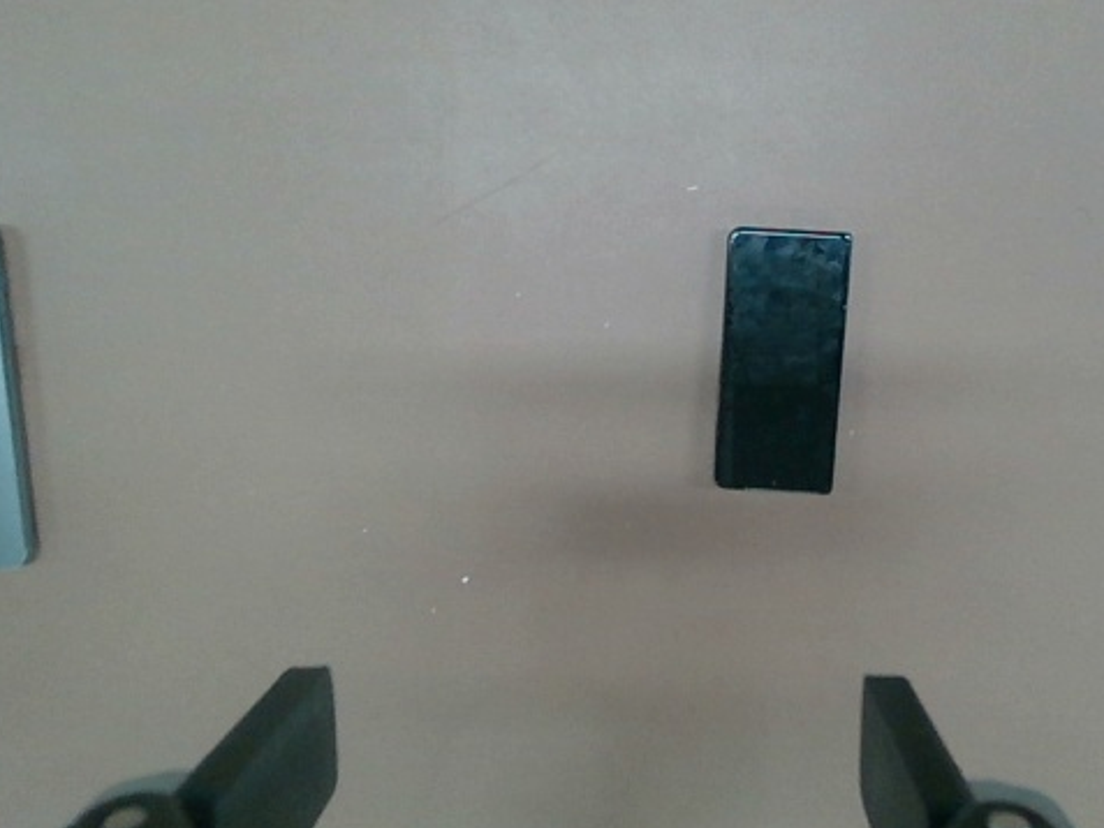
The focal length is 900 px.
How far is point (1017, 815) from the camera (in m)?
0.105
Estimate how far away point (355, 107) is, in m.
0.514
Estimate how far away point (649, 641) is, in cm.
56.9
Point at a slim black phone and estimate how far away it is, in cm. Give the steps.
Location: (783, 359)
Edge pixels: (775, 489), (790, 233)
Span in the image = √((790 - 775)² + (489 - 233)²) = 256 px
Actual span ≈ 15.4 cm
Distance from the camera = focal length × actual span / span in the image = 900 × 15.4 / 256 = 54.1 cm
